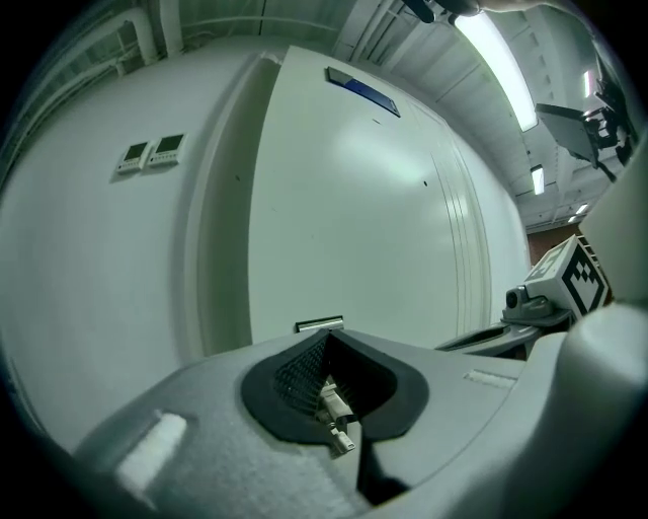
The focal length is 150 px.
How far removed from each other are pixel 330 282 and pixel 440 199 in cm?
45.2

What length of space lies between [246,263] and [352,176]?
22.2 centimetres

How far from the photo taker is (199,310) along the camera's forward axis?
0.193m

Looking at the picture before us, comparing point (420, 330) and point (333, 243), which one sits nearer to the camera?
point (333, 243)

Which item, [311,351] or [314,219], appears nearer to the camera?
[311,351]

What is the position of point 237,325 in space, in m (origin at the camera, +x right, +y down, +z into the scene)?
(-0.138, 0.111, 0.208)

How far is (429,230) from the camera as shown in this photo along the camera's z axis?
33.6 cm

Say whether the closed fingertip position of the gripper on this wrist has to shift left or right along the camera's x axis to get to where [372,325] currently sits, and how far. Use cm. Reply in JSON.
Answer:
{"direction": "right", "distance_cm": 6.8}

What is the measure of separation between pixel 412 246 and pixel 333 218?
0.190 meters

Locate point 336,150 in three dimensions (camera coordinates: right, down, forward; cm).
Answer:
(2.1, -19.2, 24.6)

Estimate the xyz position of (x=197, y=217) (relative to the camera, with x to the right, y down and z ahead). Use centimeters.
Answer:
(-21.6, -6.5, 21.0)

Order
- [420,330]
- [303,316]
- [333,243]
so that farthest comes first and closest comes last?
[420,330] → [333,243] → [303,316]

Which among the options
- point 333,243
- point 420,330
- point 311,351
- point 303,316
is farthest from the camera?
point 420,330

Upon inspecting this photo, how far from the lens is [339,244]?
222 mm

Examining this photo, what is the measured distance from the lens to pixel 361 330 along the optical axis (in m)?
0.219

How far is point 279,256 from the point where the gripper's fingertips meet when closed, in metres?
0.111

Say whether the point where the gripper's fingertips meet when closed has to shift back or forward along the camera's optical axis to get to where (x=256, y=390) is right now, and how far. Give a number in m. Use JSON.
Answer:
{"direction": "back", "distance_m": 0.068}

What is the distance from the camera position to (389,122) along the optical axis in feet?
1.133

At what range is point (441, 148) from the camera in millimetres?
499

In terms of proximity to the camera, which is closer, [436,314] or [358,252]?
[358,252]

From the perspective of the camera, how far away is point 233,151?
0.240 metres

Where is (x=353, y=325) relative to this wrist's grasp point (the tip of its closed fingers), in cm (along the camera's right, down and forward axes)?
(3.5, 5.2, 10.4)

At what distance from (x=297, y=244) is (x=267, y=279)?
2.26 inches

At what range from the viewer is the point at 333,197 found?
0.752 ft

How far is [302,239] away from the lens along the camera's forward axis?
200 millimetres

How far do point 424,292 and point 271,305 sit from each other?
0.312 m

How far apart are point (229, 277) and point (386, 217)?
0.292 meters
